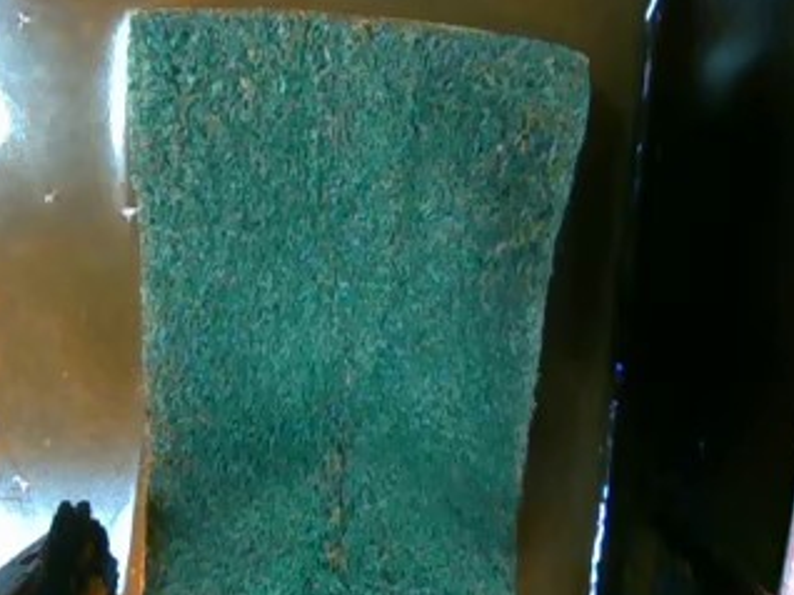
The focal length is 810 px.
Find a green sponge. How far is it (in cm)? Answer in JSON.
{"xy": [355, 146], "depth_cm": 9.0}
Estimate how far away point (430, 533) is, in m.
0.104
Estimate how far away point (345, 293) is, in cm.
9.5
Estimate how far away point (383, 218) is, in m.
0.093
